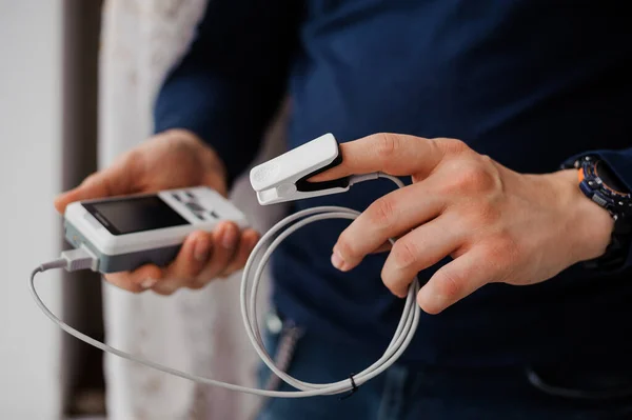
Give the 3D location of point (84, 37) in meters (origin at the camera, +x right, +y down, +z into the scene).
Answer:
(-0.41, -0.31, 1.07)

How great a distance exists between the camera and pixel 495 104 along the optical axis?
1.77ft

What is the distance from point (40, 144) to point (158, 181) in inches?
19.9

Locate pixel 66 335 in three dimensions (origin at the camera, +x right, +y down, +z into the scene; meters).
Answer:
(-0.43, 0.22, 1.03)

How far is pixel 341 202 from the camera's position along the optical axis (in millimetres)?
508

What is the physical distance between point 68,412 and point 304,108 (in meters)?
0.91

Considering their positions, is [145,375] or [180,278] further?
[145,375]

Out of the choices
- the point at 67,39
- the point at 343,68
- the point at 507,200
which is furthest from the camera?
the point at 67,39

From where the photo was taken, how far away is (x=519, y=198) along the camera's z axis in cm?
39

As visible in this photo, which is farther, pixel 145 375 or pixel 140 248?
pixel 145 375

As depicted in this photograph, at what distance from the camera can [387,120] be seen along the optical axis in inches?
21.7

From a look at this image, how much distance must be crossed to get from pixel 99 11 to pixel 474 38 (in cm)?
79

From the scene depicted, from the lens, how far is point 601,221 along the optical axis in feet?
1.37

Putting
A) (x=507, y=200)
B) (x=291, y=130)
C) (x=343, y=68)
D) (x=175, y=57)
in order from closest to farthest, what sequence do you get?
(x=507, y=200), (x=343, y=68), (x=291, y=130), (x=175, y=57)

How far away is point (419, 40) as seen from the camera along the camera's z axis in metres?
0.55

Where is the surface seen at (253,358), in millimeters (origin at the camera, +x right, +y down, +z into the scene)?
(-103, 245, 983)

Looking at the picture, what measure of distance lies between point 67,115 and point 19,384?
46 cm

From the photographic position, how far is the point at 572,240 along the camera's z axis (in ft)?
1.33

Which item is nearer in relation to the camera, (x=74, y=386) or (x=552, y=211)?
(x=552, y=211)

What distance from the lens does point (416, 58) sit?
1.80 ft

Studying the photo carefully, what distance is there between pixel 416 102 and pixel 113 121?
51 centimetres

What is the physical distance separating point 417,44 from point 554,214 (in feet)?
0.75

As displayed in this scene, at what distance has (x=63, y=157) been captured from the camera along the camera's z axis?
101 centimetres
